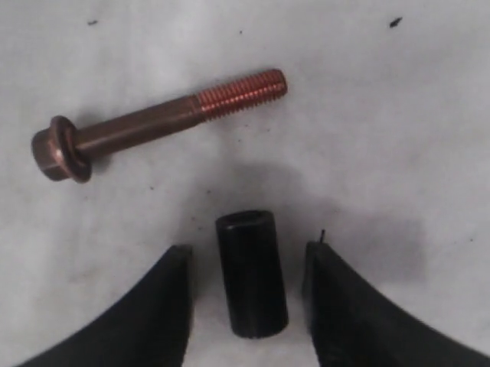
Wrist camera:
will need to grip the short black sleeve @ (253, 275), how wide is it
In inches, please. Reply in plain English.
Around 0.7 in, I'd say.

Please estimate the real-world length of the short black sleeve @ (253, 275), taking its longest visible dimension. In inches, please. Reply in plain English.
It comes to about 1.5 in.

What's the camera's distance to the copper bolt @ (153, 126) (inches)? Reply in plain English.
About 4.5 in.

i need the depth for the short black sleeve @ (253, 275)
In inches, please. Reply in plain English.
Around 4.4 in.

